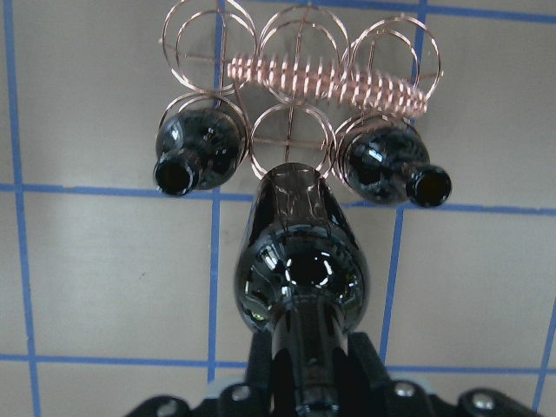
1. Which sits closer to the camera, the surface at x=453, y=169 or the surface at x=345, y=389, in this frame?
the surface at x=345, y=389
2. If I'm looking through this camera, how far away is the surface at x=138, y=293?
530 mm
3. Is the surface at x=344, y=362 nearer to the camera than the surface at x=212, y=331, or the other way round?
the surface at x=344, y=362
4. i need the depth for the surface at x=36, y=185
496 mm
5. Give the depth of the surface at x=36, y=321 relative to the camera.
534 mm
